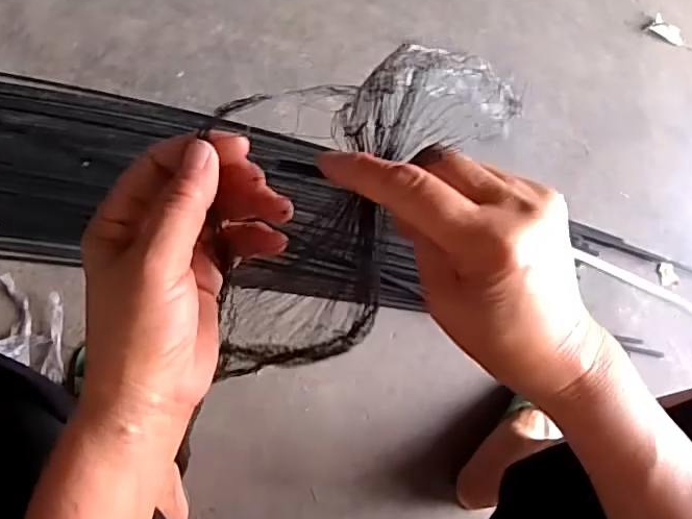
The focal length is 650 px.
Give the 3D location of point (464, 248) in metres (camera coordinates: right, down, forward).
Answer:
(0.046, -0.005, 0.245)

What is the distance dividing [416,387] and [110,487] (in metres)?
0.587

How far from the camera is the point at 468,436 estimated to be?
77.0 centimetres

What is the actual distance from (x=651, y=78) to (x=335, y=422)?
0.755m

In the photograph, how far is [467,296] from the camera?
26.1 centimetres

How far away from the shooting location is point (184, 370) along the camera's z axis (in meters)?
0.264

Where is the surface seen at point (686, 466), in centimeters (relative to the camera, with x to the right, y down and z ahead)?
(17.5, 9.6, 27.8)

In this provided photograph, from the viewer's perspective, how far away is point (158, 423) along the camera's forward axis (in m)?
0.260

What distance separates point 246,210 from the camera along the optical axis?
283 mm

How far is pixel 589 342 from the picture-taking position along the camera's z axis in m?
0.276

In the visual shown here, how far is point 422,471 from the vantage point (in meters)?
0.742

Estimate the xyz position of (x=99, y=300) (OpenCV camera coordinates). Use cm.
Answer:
(-10.2, 1.7, 25.5)

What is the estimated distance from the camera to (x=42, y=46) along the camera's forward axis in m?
0.762

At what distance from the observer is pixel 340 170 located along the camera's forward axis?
10.41 inches
